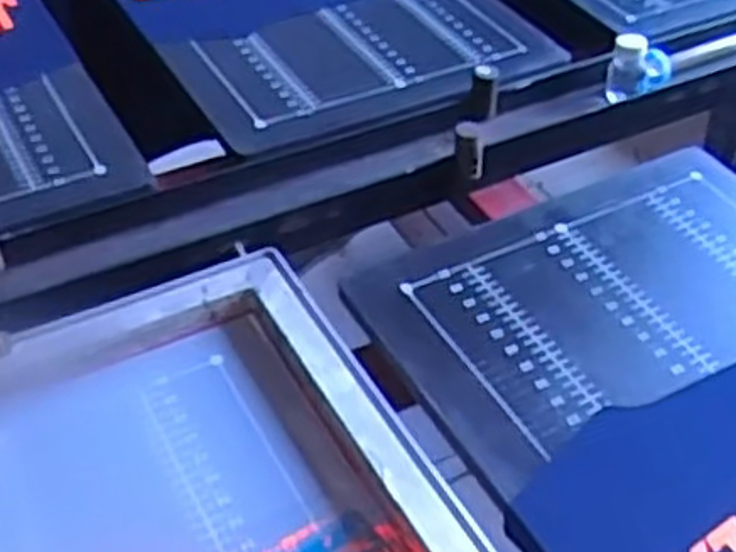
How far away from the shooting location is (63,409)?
761 mm

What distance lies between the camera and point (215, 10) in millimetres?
1199

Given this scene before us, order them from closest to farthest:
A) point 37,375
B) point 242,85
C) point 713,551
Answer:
1. point 713,551
2. point 37,375
3. point 242,85

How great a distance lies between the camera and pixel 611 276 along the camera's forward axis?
2.854 feet

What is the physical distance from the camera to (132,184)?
0.98m

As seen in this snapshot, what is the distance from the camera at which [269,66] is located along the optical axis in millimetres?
1114

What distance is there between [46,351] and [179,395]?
0.10 meters

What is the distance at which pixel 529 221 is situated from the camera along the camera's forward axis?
92.1 centimetres

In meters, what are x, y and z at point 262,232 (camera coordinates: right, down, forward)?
(-0.087, -0.037, 0.888)

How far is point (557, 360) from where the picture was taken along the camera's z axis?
0.80 meters

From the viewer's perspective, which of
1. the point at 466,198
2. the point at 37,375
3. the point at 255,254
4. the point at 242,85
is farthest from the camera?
the point at 242,85

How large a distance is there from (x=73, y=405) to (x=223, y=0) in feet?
2.01

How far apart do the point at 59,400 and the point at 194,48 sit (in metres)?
0.50

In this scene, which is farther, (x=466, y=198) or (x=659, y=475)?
(x=466, y=198)

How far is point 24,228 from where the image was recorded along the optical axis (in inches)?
34.96

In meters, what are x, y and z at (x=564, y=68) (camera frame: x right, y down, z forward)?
(0.209, -0.220, 1.105)

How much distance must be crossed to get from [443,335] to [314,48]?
450 millimetres

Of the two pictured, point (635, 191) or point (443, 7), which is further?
point (443, 7)

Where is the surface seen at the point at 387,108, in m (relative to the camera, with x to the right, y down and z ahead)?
(0.019, -0.166, 1.044)

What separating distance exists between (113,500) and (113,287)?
20.6 cm

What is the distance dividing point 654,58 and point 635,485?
19.37 inches

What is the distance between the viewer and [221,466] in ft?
2.41

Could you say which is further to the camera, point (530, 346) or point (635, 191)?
point (635, 191)
